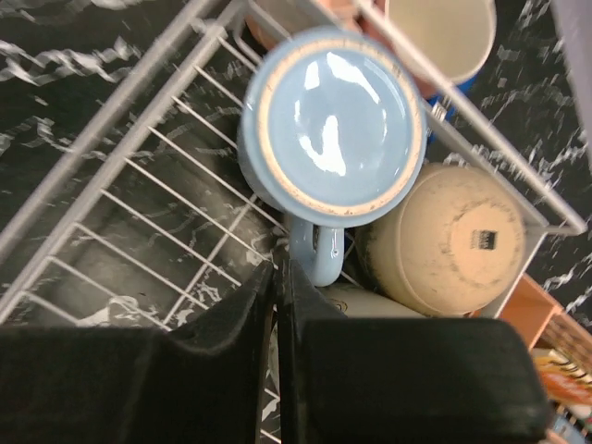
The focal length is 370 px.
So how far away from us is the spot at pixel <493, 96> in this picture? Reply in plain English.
From the look of it, the spot at pixel <493, 96> is 36.5 cm from the camera.
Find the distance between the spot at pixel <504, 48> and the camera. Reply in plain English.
The spot at pixel <504, 48> lies at roughly 36.6 cm from the camera.
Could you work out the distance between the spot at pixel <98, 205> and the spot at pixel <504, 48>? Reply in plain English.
distance from the spot at pixel <98, 205> to the spot at pixel <504, 48> is roughly 40.9 cm
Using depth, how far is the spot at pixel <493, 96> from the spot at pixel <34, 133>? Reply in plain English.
A string stretched from the spot at pixel <493, 96> to the spot at pixel <34, 133> would measure 40.9 cm.
